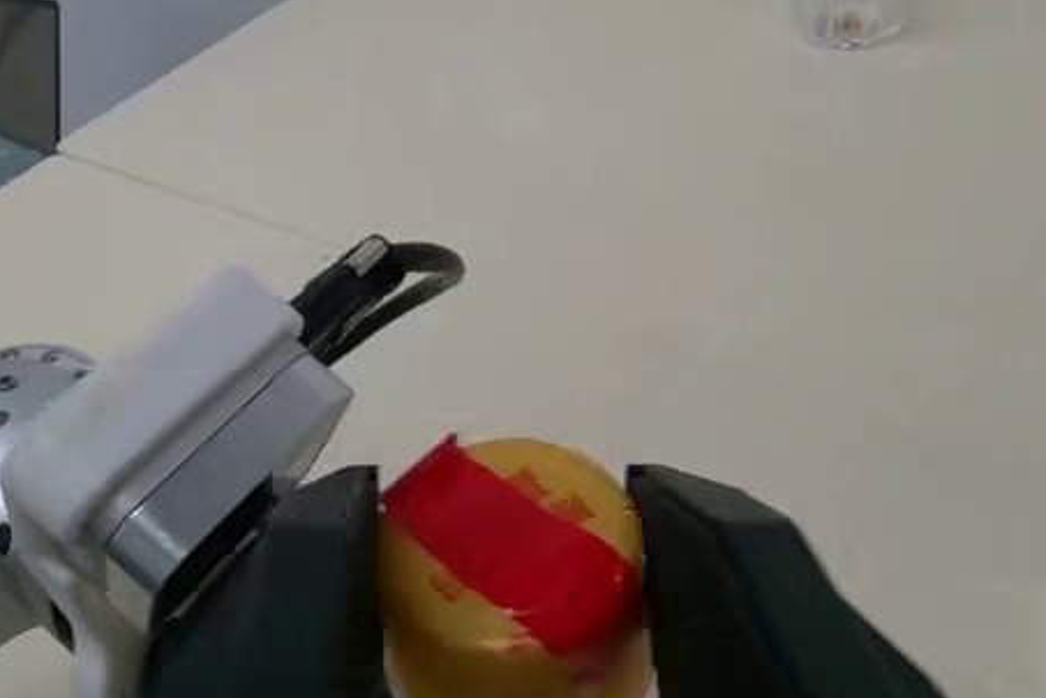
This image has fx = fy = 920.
Operator: Does the red label strip need to move down or up in the image so that it reaches the yellow cap near <504, 694>?
Robot: down
Operator: Is the red label strip wider than 0.03 metres in width? Return a boolean.
Robot: false
